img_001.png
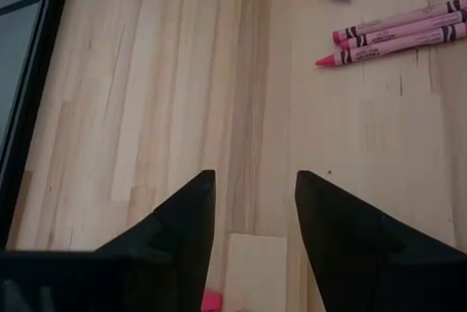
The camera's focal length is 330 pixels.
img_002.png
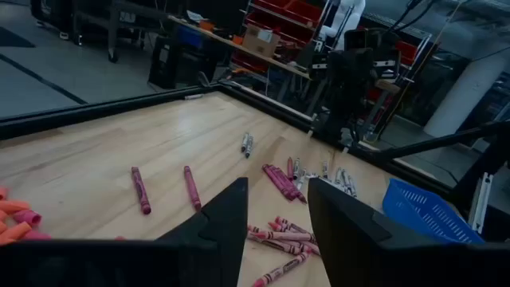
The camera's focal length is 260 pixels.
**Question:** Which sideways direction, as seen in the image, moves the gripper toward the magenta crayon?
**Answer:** Left

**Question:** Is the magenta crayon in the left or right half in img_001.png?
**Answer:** Right

